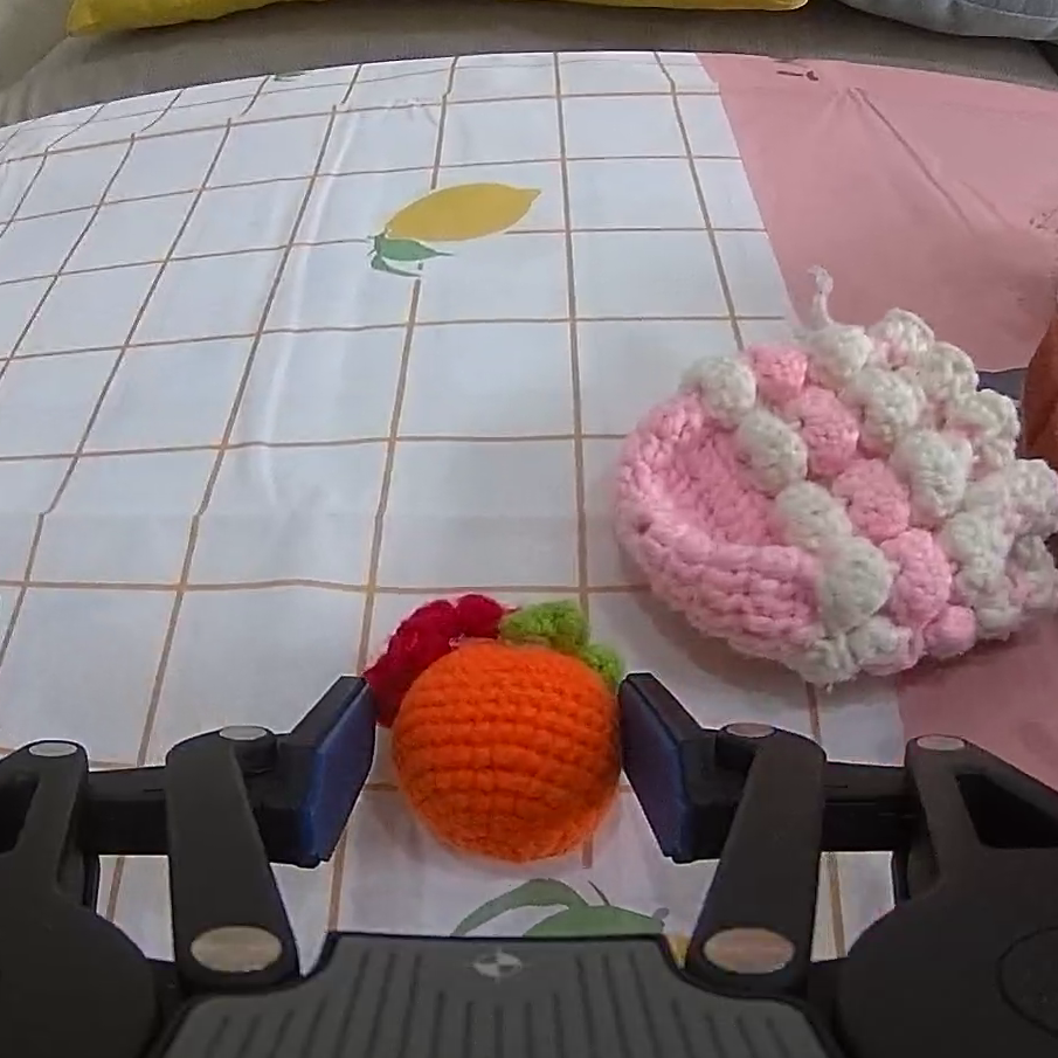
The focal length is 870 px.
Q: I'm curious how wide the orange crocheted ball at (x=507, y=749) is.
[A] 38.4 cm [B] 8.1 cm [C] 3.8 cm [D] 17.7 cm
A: C
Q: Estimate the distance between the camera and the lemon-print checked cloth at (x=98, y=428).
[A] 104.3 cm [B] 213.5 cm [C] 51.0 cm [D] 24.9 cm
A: D
